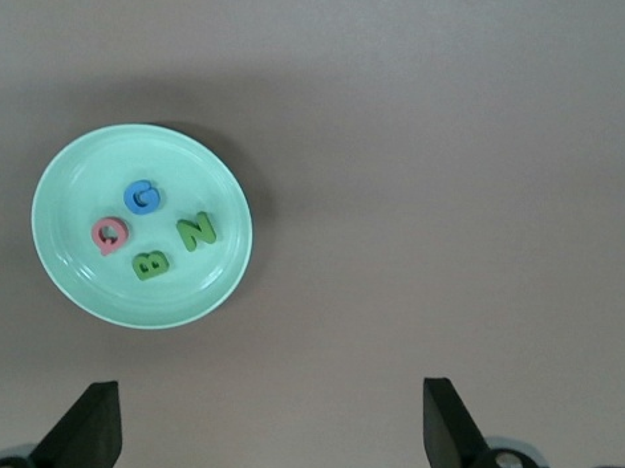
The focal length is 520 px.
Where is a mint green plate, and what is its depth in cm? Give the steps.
Position in the image: (85, 179)
Edges: (32, 226), (251, 226)
Size in the image = 251 - 32 = 219 px
True size ~ 19.7 cm
Depth = focal length * true size / size in the image = 520 * 19.7 / 219 = 46.8 cm
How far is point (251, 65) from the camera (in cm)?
45.3
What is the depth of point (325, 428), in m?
0.565
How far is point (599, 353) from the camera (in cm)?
54.8
